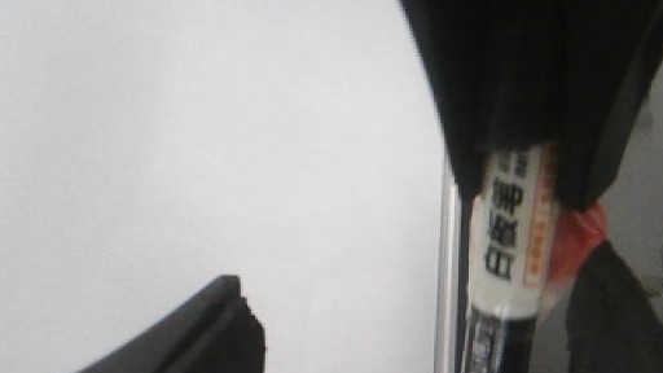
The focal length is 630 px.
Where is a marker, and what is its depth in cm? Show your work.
Pixel: (514, 213)
Edges: (468, 313), (535, 324)
Span in the image = √((535 − 468)² + (324 − 313)²) = 68 px
True span ≈ 1.3 cm
Depth = focal length × true span / span in the image = 630 × 1.3 / 68 = 12.0 cm
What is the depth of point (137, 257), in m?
0.334
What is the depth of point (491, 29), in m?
0.104
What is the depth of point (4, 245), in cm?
30.1
